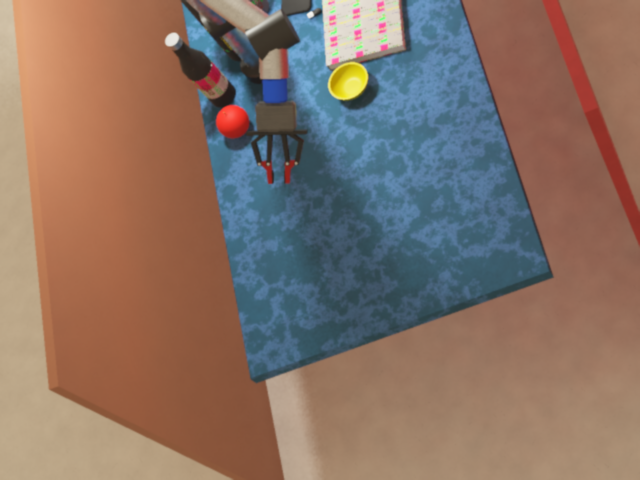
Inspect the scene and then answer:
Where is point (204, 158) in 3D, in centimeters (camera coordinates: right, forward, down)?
(-32.0, 331.5, -22.6)

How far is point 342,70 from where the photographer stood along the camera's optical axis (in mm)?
2469

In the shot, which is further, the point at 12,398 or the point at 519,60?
the point at 12,398

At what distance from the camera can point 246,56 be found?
98.27 inches

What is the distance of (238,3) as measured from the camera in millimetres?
2005

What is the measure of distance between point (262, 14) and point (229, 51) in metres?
0.590

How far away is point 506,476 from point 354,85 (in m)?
0.998

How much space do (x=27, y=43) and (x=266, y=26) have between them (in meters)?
0.752

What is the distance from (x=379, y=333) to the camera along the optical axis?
2.227 m

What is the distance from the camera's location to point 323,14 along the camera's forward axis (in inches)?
100.25

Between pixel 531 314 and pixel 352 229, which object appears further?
pixel 531 314

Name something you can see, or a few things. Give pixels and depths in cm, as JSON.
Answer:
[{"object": "bowl", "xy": [348, 81], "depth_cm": 247.3}]

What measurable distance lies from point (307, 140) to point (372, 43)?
0.792ft

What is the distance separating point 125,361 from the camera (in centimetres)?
240.8

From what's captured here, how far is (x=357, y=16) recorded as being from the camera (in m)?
2.508

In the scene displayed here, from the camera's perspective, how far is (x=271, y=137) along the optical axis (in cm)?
203.6

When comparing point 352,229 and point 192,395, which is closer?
point 352,229

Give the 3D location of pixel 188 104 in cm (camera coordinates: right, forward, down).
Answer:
(-36.9, 335.3, -38.0)
